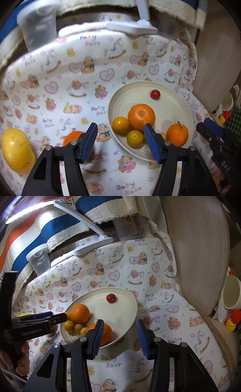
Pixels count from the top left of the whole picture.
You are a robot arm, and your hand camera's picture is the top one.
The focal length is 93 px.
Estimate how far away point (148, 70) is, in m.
0.232
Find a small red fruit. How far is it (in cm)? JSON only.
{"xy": [155, 94], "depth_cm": 21.5}
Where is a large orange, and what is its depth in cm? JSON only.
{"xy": [141, 117], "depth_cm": 14.5}
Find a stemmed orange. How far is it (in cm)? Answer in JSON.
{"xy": [177, 134], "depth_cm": 12.9}
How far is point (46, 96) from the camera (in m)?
0.166
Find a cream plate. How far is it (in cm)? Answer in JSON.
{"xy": [177, 105], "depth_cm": 20.6}
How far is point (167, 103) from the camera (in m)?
0.214
